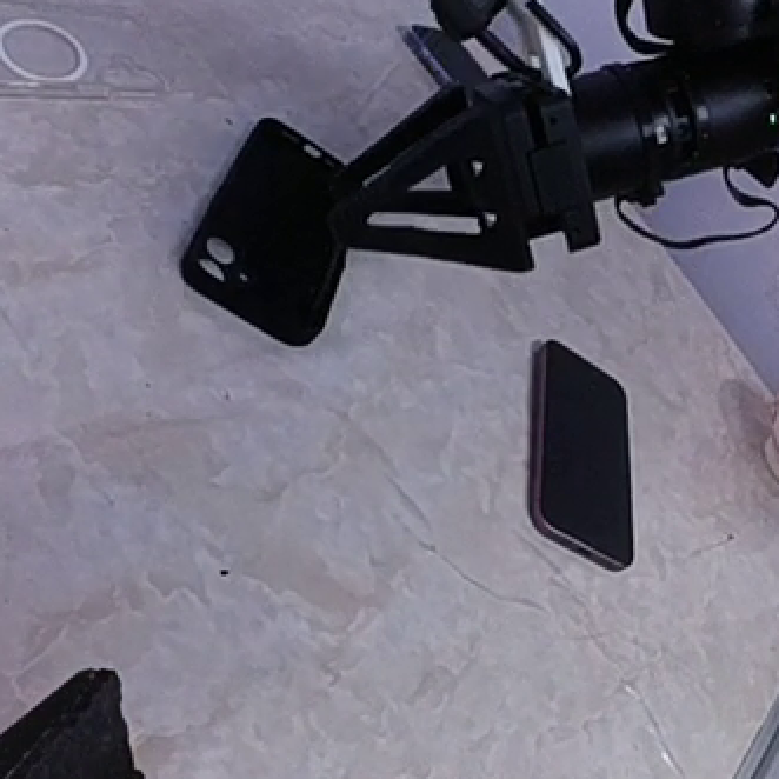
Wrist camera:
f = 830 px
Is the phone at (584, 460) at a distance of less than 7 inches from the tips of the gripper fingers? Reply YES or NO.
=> NO
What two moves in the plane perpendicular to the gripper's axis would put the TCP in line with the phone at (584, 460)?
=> 2.7 inches to the right; 7.9 inches down
